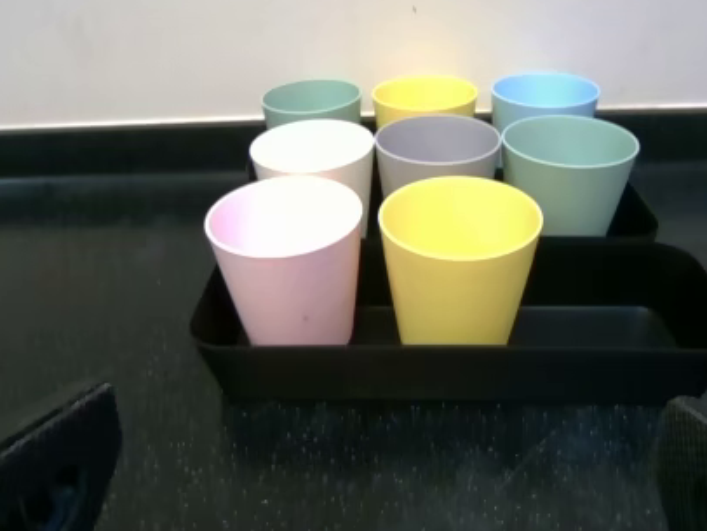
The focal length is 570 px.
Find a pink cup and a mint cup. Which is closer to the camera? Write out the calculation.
Pink cup: pixel (282, 225), depth ~ 28.6 cm
Mint cup: pixel (587, 145), depth ~ 34.0 cm
Depths: 28.6 < 34.0
Answer: pink cup
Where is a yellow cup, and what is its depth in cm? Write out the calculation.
Location: (460, 221)
Opposite edges: (460, 176), (460, 343)
Span in pixels = 343 - 176 = 167 px
Actual span ~ 8.3 cm
Distance from the camera = focal length * actual span / span in pixels = 570 * 8.3 / 167 = 28.3 cm
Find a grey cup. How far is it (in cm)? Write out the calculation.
Location: (432, 145)
Opposite edges: (378, 160), (498, 138)
Span in pixels = sqrt((498 - 378)**2 + (160 - 138)**2) = 122 px
Actual span ~ 7.3 cm
Distance from the camera = focal length * actual span / span in pixels = 570 * 7.3 / 122 = 34.1 cm
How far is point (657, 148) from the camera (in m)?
0.460
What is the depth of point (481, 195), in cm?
27.9
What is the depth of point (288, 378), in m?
0.268
